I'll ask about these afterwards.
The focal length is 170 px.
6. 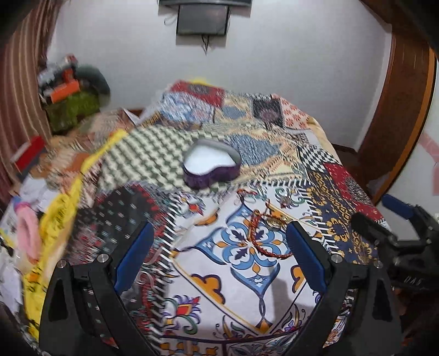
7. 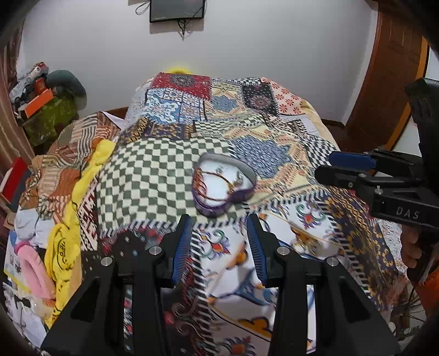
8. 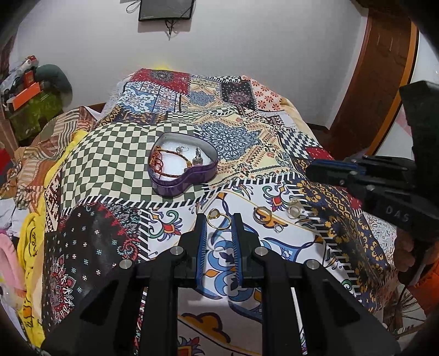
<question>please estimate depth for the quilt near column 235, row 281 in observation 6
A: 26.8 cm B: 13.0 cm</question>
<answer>B</answer>
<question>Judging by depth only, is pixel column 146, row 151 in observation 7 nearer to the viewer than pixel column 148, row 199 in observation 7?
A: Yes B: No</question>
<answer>B</answer>
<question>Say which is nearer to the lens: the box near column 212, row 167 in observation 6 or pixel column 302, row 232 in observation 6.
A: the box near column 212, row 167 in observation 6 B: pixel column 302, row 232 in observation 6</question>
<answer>B</answer>
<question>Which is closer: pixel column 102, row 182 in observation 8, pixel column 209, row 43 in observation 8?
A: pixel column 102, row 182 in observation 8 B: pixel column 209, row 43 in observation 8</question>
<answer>A</answer>
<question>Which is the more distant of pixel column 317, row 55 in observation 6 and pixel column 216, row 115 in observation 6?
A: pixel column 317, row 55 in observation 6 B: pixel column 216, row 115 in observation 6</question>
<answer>A</answer>
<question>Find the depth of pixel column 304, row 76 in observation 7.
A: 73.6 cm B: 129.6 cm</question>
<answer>B</answer>
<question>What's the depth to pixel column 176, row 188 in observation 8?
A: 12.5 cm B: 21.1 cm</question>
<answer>B</answer>
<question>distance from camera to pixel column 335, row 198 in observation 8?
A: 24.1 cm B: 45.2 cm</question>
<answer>A</answer>
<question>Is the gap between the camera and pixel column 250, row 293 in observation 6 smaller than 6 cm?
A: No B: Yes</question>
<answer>A</answer>
